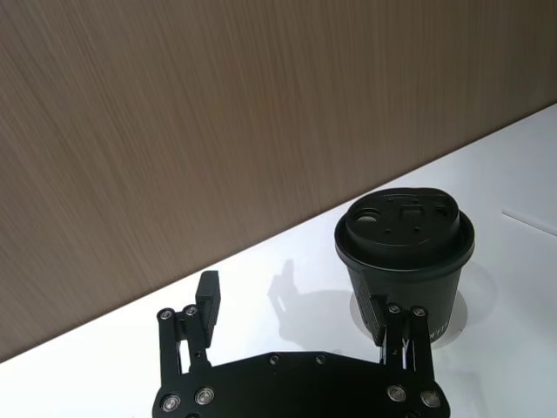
Question: What's the spatial distance between the spot at pixel [41, 371] and the cup located at [406, 261] in inches?
Answer: 14.0

Question: What's the spatial distance between the spot at pixel [88, 171] and the spot at pixel [105, 187] in inches?
Answer: 0.8

Question: What's the spatial distance between the spot at pixel [10, 285] and the spot at pixel [146, 264] in inches?
Answer: 4.8

Question: What's the spatial distance between the spot at pixel [144, 233] and the spot at pixel [417, 185] in inches?
Answer: 13.7

Question: I'd like the distance from the camera to the cup located at [406, 261]. (in inches)
Answer: 7.4

Question: From where this photo was taken, how far away is the spot at pixel [88, 171] in inches?
Answer: 12.2

